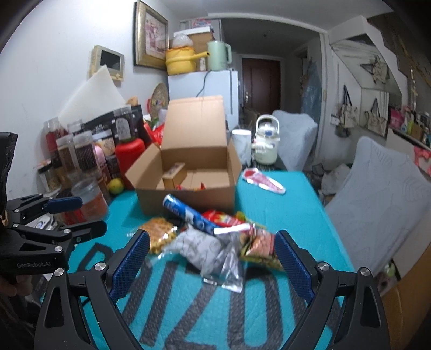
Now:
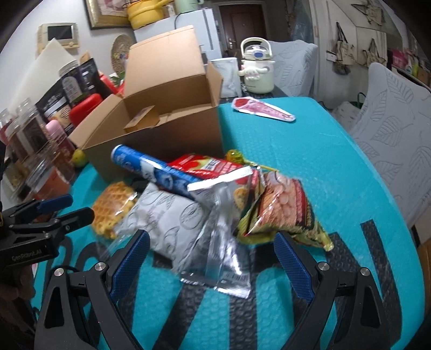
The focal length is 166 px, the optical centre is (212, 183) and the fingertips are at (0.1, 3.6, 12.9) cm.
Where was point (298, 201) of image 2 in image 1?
[271, 244]
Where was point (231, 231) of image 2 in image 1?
[237, 254]
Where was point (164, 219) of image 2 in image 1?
[201, 245]
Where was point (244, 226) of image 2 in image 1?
[243, 252]
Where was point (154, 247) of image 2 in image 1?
[192, 259]
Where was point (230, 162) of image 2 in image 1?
[237, 219]
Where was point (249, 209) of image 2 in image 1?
[246, 245]
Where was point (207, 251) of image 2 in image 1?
[223, 264]
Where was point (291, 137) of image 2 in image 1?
[279, 206]
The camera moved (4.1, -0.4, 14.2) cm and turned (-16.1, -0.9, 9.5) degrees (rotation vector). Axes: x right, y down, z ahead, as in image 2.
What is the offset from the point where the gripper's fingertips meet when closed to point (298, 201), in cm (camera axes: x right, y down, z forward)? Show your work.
In image 1: (271, 244)
Lens distortion: too large to triangulate
Depth by eye ≈ 12.6 cm
Right of the camera ≈ 7.3 cm
Down from the camera ≈ 1.5 cm
Offset = (right, down, depth) - fingertips = (7.3, 1.5, 12.6) - (0.1, 3.6, 12.9) = (7.2, -2.1, -0.3) cm
Is that point where the fingertips would close? no
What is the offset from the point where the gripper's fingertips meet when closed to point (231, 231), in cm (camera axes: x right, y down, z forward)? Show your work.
In image 1: (237, 254)
Lens distortion: too large to triangulate
Depth by eye ≈ 12.6 cm
Right of the camera ≈ 1.5 cm
Down from the camera ≈ 3.8 cm
Offset = (right, down, depth) - fingertips = (1.5, 3.8, 12.6) - (0.1, 3.6, 12.9) = (1.4, 0.2, -0.3) cm
Is that point where the fingertips would close? yes
